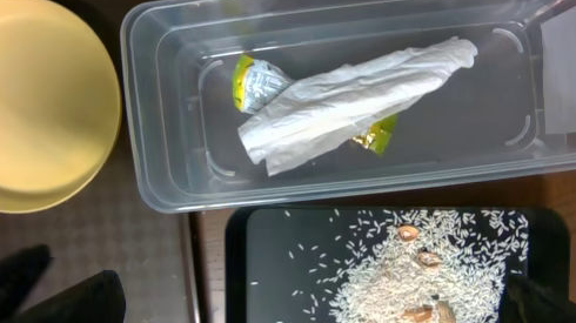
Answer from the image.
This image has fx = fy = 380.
<question>Is the spot at column 180, row 170 less than 20 centimetres away from where the picture was taken? True or false?</question>
<answer>False</answer>
<question>The spot at column 24, row 173 to the green-and-orange wrapper seen at column 254, row 78, how far in centimeters? Roughly is fine. Say it as you would aloud.</question>
<answer>Twenty-three centimetres</answer>
<question>what depth is the green-and-orange wrapper seen at column 254, row 78 at
Use centimeters. Roughly is fine. Say it as you would aloud.</question>
<answer>Thirty-one centimetres</answer>
<question>Give me the depth of the white napkin seen at column 345, row 91. Use centimeters. Roughly is fine. Say it as you would aloud.</question>
<answer>Thirty centimetres</answer>
<question>Tell me the distance from the viewpoint to the spot at column 542, row 243. Use centimeters. Roughly is fine. Say it as you would aloud.</question>
<answer>Thirty-two centimetres</answer>
<question>What's the distance between the spot at column 515, row 11 and the white napkin seen at column 345, row 91 in centimeters? Roughly is fine. Say it as you would aloud.</question>
<answer>Sixteen centimetres</answer>
<question>Any idea how far the spot at column 404, row 311 is from the spot at column 180, row 170 in centimeters? Roughly is fine. Say it as you would aloud.</question>
<answer>Twenty-three centimetres</answer>
